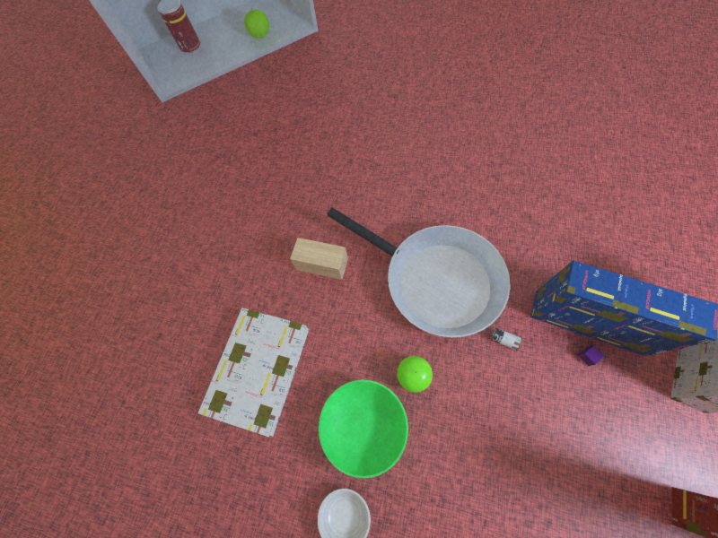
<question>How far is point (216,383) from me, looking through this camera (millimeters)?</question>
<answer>678 millimeters, roughly.</answer>
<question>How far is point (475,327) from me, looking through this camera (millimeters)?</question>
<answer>681 millimeters, roughly.</answer>
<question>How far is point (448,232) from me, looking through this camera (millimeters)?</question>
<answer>761 millimeters, roughly.</answer>
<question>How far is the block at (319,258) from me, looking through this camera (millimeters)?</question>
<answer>727 millimeters, roughly.</answer>
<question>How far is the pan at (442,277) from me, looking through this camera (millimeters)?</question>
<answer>753 millimeters, roughly.</answer>
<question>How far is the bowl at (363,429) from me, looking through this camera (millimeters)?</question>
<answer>651 millimeters, roughly.</answer>
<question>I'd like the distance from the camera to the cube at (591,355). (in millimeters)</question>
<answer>The camera is 652 millimeters from the cube at (591,355).</answer>
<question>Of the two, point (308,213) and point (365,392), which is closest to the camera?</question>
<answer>Point (365,392), by the look of it.</answer>
